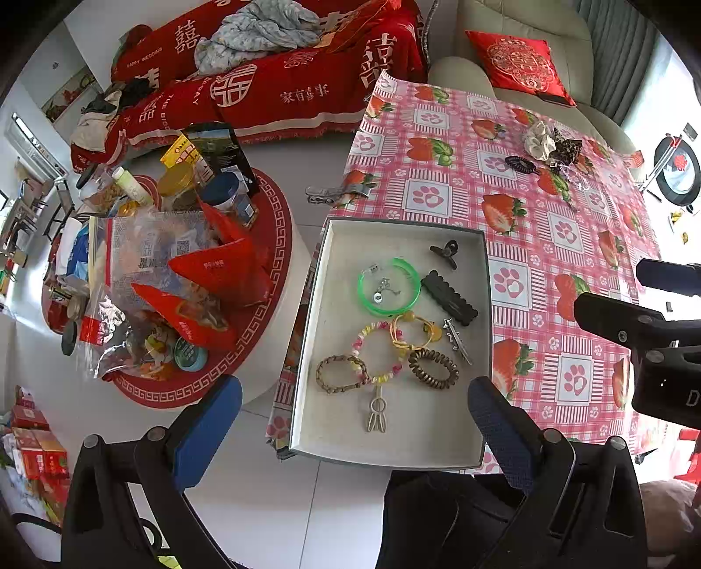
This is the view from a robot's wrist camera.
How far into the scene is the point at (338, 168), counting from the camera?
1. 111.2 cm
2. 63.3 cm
1. 111.2 cm
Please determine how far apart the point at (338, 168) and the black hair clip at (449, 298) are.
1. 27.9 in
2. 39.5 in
2. 39.5 in
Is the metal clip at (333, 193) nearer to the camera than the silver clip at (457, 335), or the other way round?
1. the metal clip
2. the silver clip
2. the silver clip
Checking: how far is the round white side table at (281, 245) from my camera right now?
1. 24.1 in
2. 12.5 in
1. 24.1 in
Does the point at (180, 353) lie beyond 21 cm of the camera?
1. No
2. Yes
2. Yes
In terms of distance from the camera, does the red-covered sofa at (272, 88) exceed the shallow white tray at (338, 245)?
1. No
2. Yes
2. Yes
